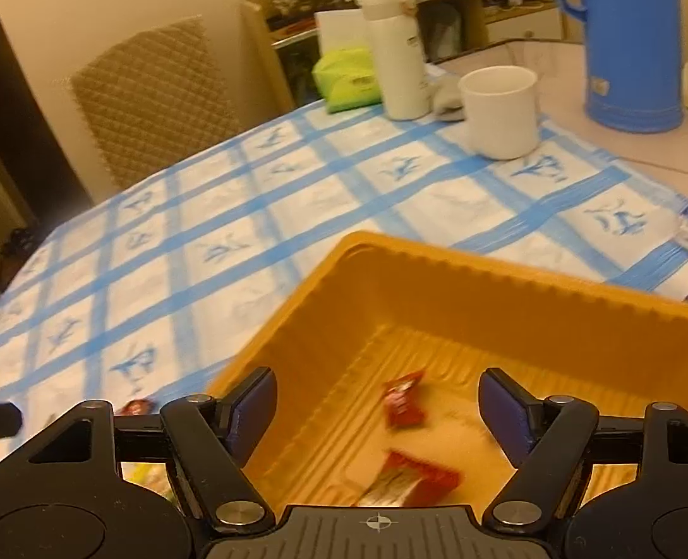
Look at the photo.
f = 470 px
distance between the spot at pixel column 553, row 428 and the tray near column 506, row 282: 20.5 centimetres
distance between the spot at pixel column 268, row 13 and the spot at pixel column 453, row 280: 119.3 centimetres
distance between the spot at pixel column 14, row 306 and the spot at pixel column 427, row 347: 61.3 centimetres
